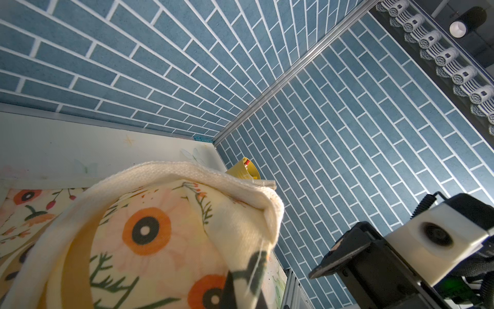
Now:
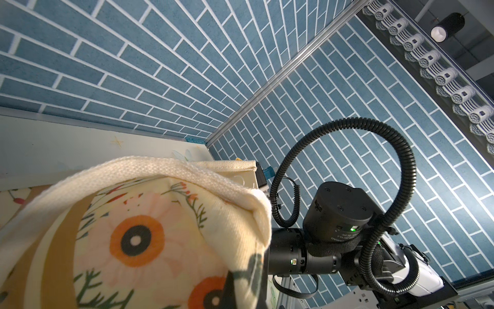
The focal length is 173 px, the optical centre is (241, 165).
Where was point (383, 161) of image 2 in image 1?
[394, 162]
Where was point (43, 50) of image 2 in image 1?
[61, 52]
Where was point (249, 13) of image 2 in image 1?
[258, 12]
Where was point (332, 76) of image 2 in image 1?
[342, 75]
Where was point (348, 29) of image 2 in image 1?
[360, 27]
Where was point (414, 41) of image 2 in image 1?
[430, 38]
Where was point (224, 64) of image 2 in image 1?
[232, 63]
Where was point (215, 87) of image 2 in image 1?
[223, 86]
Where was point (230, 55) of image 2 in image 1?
[239, 54]
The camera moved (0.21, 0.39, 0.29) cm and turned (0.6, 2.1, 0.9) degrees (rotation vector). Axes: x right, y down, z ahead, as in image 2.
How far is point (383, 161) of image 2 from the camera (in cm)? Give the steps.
Same point in image 1: (394, 162)
Lens distortion: small
With the camera's turn undone = (394, 162) rotated by (-0.6, -2.1, -0.9) degrees = (383, 162)
Disparity in y = 162 - 161 = 1 px, too small to triangulate
Estimated depth ≈ 68.7 cm
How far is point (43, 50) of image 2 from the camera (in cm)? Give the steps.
Same point in image 1: (61, 52)
Lens distortion: small, but non-square pixels can throw off triangulation
Estimated depth ≈ 28.3 cm
